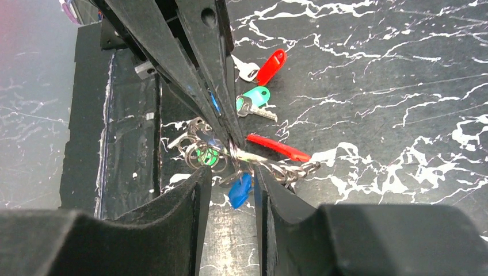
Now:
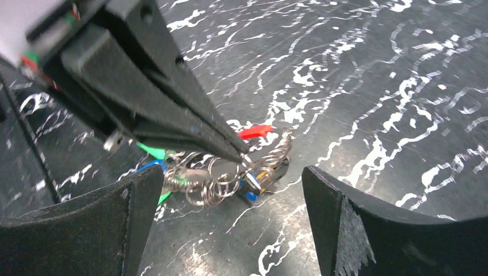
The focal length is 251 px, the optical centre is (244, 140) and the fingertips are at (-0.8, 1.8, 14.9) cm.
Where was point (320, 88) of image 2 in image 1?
[483, 160]
